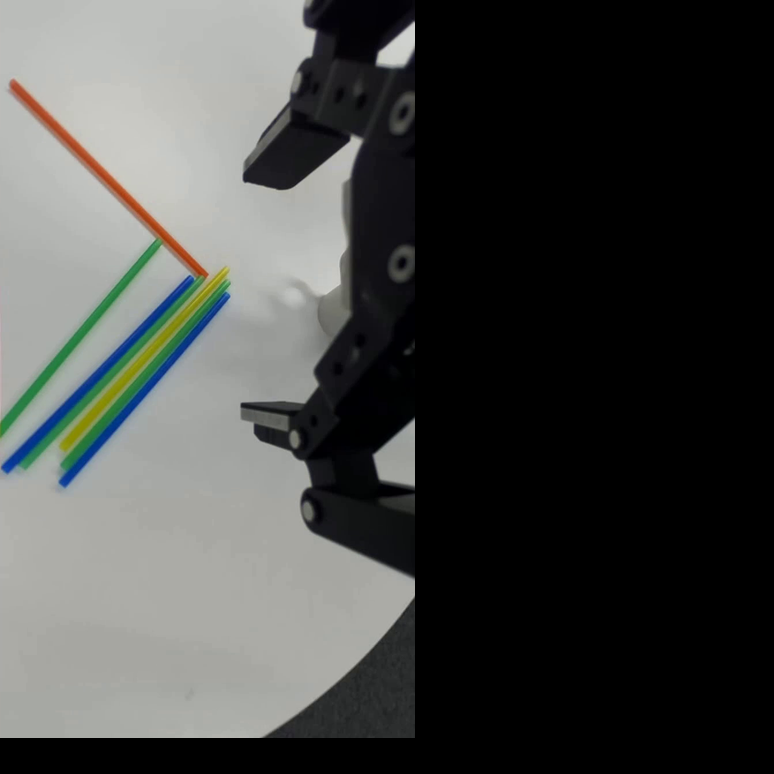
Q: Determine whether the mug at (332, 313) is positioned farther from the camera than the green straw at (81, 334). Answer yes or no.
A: yes
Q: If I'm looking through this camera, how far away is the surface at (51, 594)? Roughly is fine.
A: around 32 centimetres
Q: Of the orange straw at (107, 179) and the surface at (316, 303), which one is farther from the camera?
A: the surface at (316, 303)
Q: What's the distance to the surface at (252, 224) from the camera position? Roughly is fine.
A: around 46 centimetres
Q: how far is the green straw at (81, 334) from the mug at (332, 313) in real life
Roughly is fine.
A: around 28 centimetres
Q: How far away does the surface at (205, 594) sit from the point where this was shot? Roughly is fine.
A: around 37 centimetres
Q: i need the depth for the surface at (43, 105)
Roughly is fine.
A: around 38 centimetres
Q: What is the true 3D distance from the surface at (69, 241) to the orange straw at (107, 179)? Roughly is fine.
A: around 8 centimetres
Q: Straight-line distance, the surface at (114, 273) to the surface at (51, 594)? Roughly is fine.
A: around 29 centimetres
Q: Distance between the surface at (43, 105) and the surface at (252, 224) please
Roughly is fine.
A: around 24 centimetres
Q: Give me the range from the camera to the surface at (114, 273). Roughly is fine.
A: around 38 centimetres
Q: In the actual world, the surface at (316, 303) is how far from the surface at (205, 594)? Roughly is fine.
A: around 35 centimetres
